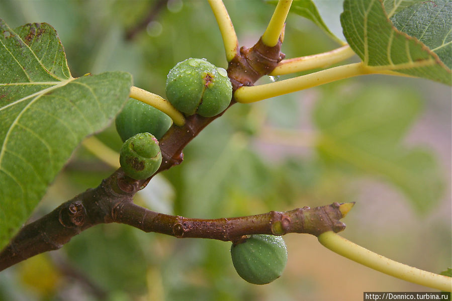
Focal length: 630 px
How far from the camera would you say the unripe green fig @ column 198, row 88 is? 27.9 cm
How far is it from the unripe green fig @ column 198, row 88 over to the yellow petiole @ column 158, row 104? 1.9 cm
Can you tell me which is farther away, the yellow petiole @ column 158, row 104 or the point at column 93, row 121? the yellow petiole @ column 158, row 104
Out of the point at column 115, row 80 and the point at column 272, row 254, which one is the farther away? the point at column 272, row 254
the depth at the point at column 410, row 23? 30.2 cm
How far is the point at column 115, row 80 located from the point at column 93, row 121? 2.1 cm
